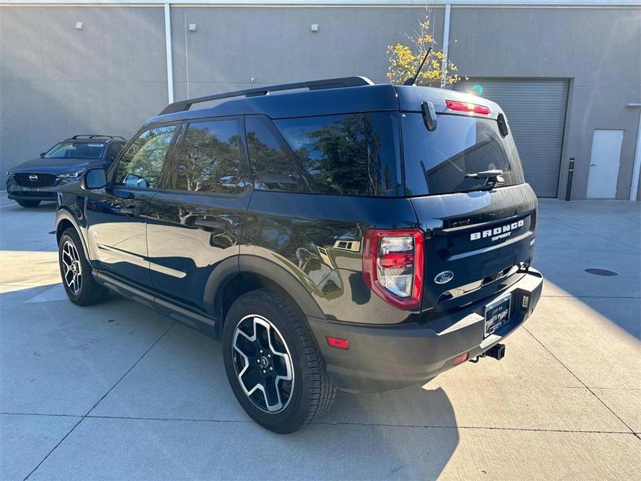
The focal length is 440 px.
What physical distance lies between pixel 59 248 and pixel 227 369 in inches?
121

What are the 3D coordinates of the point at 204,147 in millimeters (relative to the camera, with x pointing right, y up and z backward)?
(-798, 643, -3023)

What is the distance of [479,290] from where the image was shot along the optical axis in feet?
8.13

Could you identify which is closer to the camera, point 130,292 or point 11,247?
point 130,292

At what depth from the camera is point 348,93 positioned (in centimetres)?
228

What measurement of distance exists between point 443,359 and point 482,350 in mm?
406

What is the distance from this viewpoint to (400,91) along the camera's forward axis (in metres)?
2.20

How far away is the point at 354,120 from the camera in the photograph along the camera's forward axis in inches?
87.8

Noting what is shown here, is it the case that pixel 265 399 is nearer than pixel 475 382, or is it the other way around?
pixel 265 399

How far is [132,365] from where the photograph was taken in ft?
11.3

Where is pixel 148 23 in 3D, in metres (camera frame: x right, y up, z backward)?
(-5.55, 6.99, -14.16)

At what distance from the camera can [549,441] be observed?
2.56 m

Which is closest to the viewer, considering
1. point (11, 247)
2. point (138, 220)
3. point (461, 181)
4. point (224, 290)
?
point (461, 181)

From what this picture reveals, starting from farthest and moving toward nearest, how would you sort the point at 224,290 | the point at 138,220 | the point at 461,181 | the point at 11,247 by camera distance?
1. the point at 11,247
2. the point at 138,220
3. the point at 224,290
4. the point at 461,181

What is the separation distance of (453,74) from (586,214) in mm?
5779

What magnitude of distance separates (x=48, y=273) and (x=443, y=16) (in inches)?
512

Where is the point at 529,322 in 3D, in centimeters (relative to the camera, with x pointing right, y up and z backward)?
(207, -82, -435)

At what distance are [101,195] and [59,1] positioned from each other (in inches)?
553

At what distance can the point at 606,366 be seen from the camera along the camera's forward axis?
3475 mm

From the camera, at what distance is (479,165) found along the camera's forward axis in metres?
2.58

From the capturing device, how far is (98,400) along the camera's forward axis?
9.70 feet

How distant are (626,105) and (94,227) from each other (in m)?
15.8

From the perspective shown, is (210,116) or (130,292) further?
(130,292)
